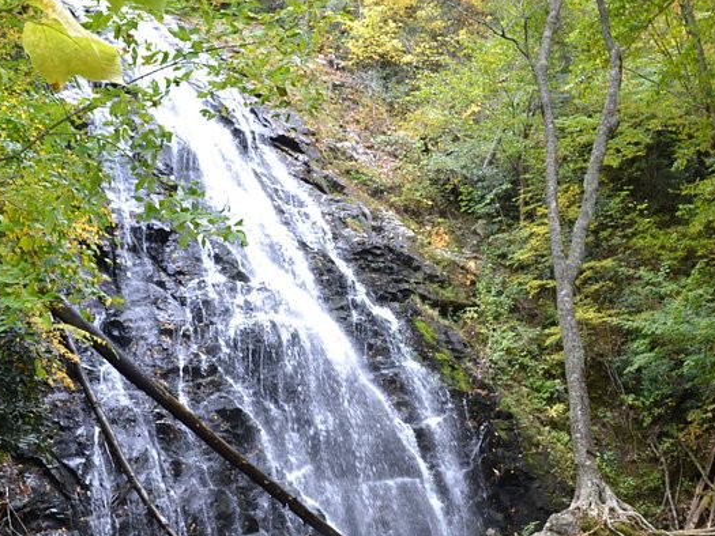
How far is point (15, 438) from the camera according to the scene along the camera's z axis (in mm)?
6549

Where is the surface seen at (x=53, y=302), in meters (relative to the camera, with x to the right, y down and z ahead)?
(-1.53, 0.17, 3.95)

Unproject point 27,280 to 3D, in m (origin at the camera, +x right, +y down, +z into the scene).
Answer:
(-1.38, 0.05, 3.28)

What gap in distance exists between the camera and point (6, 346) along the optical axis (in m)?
6.59

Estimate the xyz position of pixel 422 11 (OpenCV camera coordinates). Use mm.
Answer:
(1715, -6724, 20515)

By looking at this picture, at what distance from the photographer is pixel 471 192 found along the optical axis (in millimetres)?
15741

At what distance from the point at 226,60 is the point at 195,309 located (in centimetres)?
607

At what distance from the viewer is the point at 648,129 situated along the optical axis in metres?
14.3

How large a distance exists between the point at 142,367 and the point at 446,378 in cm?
447

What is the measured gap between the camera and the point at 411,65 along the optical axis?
67.3 ft

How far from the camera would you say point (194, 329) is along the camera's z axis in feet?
31.7

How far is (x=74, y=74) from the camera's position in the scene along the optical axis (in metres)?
0.80

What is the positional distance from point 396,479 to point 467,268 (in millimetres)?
5471

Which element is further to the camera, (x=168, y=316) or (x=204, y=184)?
(x=204, y=184)

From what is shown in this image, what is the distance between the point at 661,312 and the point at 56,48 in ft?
38.0

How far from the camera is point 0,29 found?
503 centimetres

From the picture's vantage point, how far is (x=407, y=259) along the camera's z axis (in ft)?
43.7

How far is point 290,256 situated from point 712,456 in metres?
6.49

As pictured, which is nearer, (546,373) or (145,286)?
(145,286)

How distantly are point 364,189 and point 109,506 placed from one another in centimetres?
932

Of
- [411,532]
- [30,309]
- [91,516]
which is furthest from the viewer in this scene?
[411,532]

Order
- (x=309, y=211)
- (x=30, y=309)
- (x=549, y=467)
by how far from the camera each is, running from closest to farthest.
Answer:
(x=30, y=309) → (x=549, y=467) → (x=309, y=211)

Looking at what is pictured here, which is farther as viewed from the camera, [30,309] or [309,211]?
[309,211]
